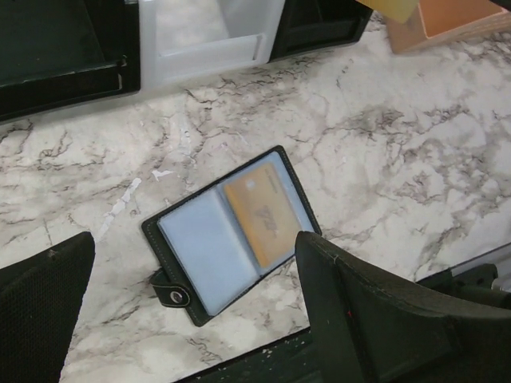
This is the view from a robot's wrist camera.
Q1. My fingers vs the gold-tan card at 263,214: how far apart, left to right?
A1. right: 2.2 inches

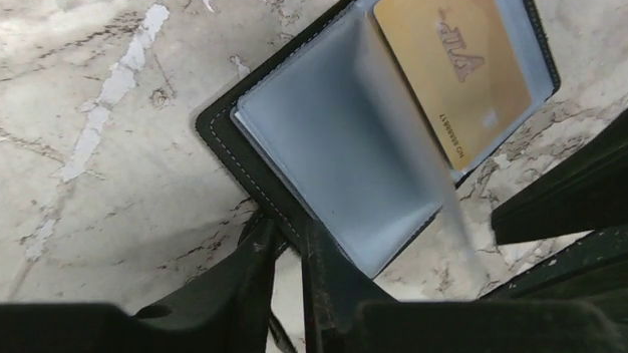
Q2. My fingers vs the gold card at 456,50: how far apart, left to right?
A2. right: 2.8 inches

